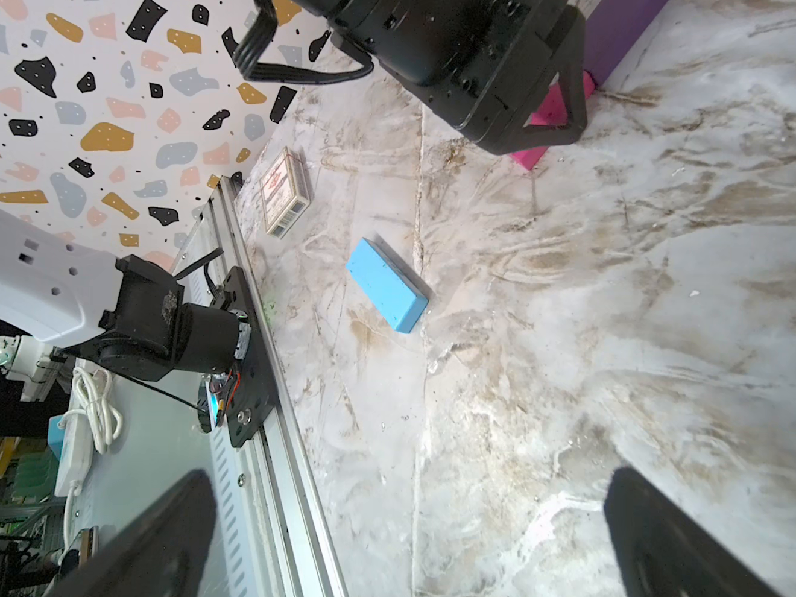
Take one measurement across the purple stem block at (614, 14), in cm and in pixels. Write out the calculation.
Real span ≈ 3.1 cm
Opposite edges: (599, 3), (640, 34)
Span in the image = √((640 - 599)² + (34 - 3)²) = 51 px
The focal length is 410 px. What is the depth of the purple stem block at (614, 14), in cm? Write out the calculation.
Distance = focal length × real span / span in the image = 410 × 3.1 / 51 = 24.9 cm
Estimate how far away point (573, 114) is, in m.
0.225
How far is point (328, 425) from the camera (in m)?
0.319
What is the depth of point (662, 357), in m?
0.185
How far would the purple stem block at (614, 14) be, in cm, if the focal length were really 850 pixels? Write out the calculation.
Distance = focal length × real span / span in the image = 850 × 3.1 / 51 = 51.7 cm
